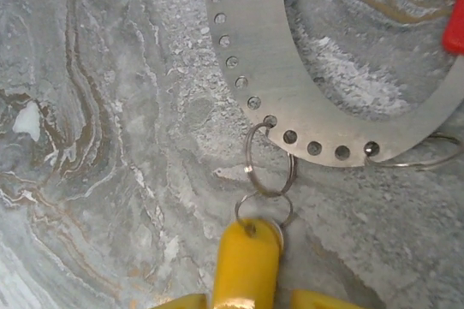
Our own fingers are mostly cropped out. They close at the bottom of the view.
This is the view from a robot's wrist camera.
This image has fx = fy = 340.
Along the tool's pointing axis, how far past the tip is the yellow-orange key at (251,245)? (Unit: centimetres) 1.6 cm
